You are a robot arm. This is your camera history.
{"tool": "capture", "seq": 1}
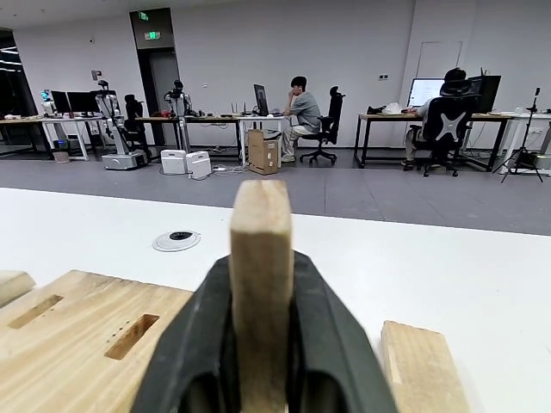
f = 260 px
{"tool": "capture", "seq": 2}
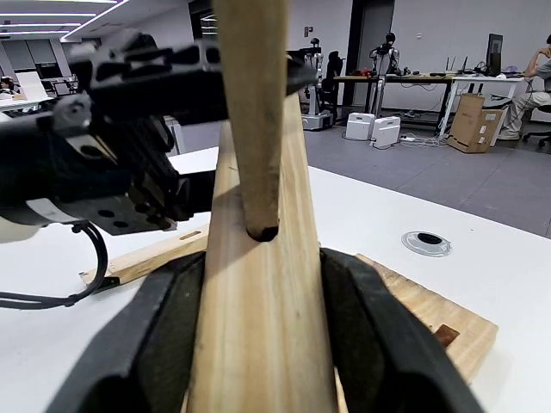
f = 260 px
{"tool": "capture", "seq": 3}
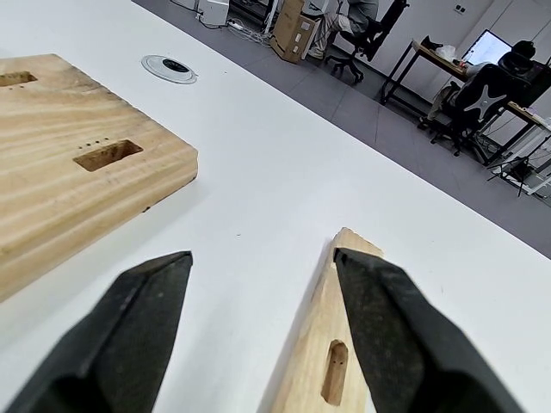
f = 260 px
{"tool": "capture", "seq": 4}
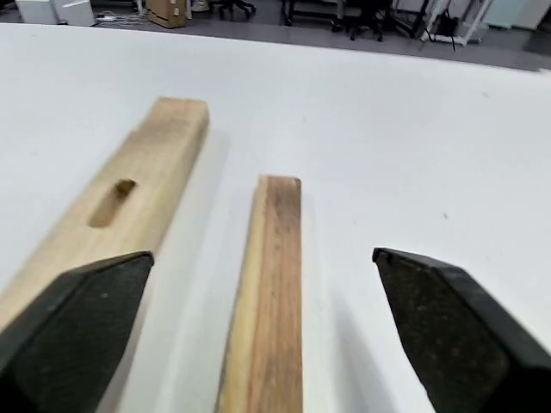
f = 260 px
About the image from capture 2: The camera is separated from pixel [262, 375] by 71mm.
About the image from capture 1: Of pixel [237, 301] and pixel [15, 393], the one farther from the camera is pixel [15, 393].
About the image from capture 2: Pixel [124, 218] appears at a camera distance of 143mm.
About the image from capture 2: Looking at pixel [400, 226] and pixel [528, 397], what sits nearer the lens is pixel [528, 397].
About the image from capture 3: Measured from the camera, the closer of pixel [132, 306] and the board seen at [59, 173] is pixel [132, 306].
